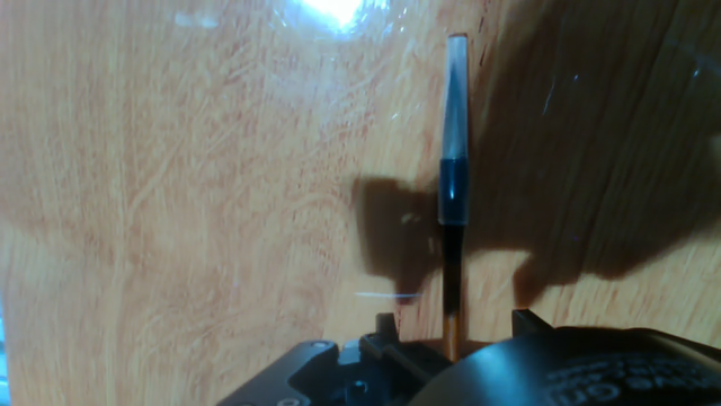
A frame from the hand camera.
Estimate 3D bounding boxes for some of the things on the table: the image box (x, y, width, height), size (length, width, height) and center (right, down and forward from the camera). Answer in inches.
black pen: [438, 35, 31, 327], [5.9, 0.4, 1.0], [1.5, 0.4, 8.3] in

